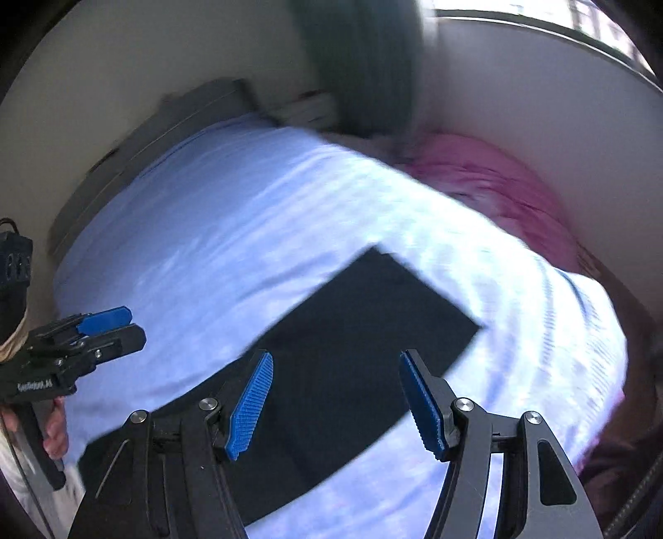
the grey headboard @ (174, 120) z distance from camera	1065 millimeters
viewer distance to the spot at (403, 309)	329 millimeters
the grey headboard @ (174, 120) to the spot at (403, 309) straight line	1622 millimeters
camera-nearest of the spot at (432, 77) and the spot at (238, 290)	the spot at (238, 290)
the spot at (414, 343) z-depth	299 millimeters
